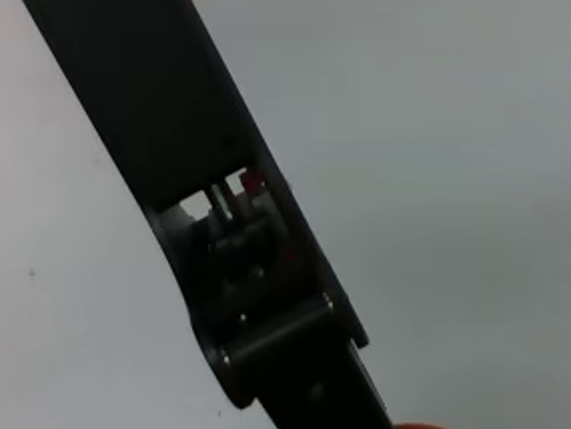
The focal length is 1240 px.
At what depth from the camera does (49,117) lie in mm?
439

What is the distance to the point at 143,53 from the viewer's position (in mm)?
192

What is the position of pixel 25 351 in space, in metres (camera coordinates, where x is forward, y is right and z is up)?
(0.405, -0.086, -0.045)

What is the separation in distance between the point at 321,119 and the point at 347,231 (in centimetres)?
4.4

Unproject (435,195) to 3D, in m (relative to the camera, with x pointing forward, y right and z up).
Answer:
(0.431, 0.051, 0.006)

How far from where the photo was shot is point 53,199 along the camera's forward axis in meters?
0.43

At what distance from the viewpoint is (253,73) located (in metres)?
0.46

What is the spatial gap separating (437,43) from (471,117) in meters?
0.03

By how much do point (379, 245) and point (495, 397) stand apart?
0.211 ft

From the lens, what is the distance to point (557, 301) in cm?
41.4

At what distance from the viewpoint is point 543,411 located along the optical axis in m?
0.40

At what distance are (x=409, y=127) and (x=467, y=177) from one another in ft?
0.09

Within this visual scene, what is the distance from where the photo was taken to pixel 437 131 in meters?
0.44

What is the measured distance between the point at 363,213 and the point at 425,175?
2.6 cm

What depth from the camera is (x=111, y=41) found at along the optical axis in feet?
0.62

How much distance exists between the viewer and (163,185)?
198mm

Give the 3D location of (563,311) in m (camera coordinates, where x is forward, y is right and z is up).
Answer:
(0.413, 0.091, -0.032)
